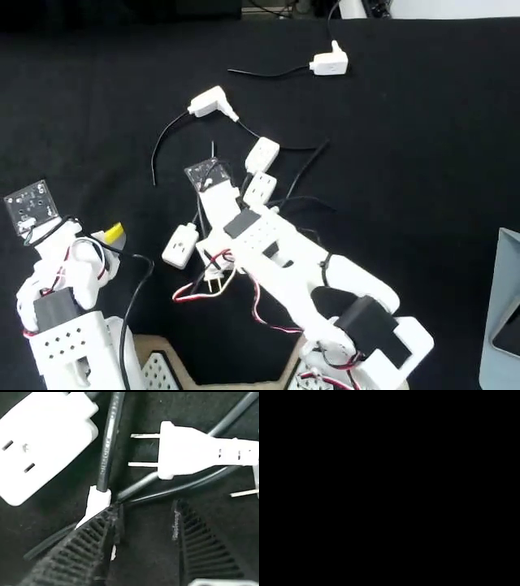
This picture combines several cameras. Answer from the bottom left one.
Q1. between the surface at (73,452) and the surface at (166,523) which is further from camera
A1. the surface at (166,523)

Q2. between the two-prong plug seen at (192,450) and the surface at (239,521) which is further from camera
A2. the surface at (239,521)

Q3. What is the distance between the camera and the outlet socket seen at (30,464)? Use meters.
A3. 0.110 m

Q4. Say the depth of the surface at (106,558). Use meters.
A4. 0.102 m

